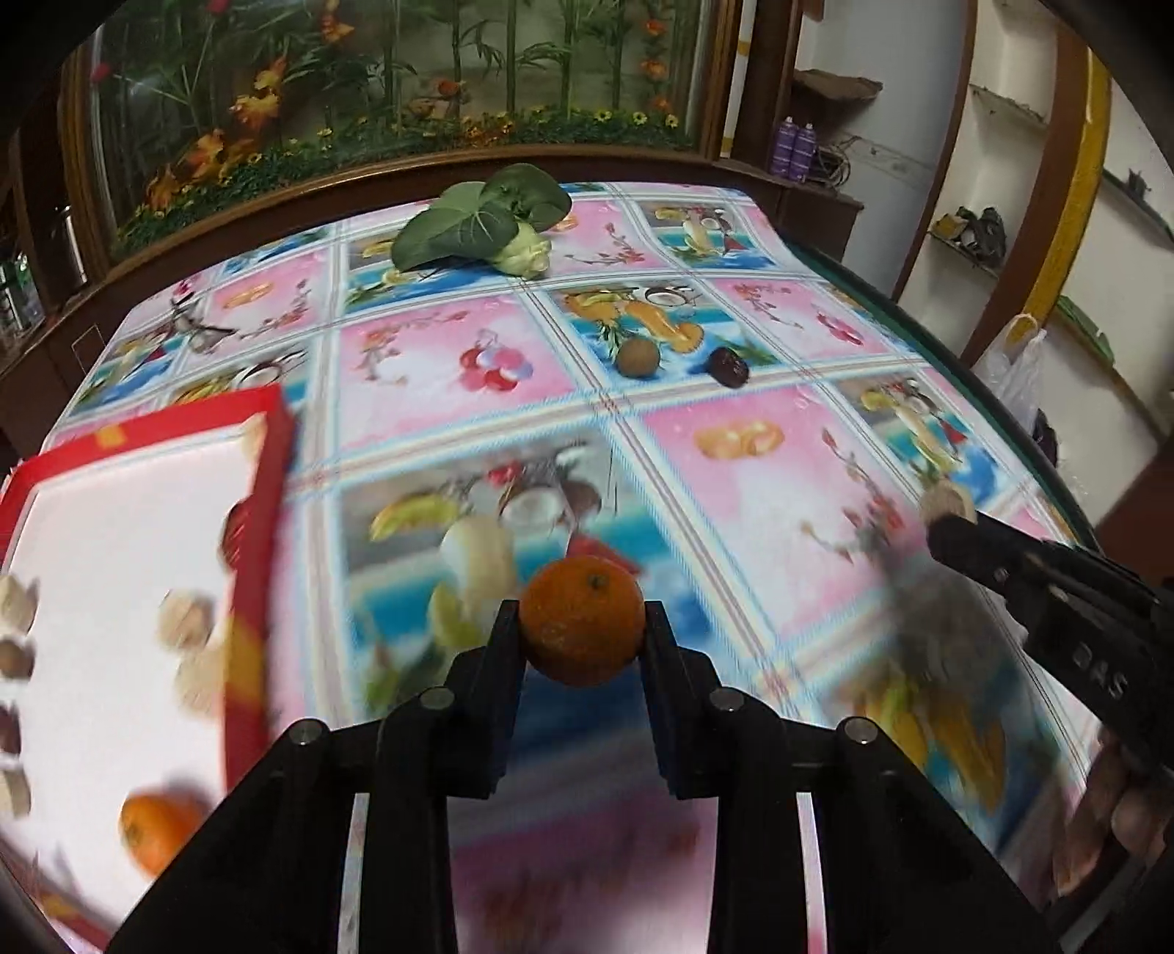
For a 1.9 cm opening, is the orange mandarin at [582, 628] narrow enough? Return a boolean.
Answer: false
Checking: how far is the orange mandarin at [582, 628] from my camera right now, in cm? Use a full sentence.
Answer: The camera is separated from the orange mandarin at [582, 628] by 9.6 cm.
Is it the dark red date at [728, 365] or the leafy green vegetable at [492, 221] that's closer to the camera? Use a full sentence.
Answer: Between the dark red date at [728, 365] and the leafy green vegetable at [492, 221], the one that comes first in depth is the dark red date.
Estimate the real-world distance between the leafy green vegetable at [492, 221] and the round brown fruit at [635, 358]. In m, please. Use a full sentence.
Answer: distance from the leafy green vegetable at [492, 221] to the round brown fruit at [635, 358] is roughly 0.158 m
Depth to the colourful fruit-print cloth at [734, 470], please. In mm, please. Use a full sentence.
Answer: In this image, the depth of the colourful fruit-print cloth at [734, 470] is roughly 191 mm.
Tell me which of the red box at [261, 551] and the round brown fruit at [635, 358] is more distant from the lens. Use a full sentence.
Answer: Given the red box at [261, 551] and the round brown fruit at [635, 358], the farther one from the lens is the round brown fruit.
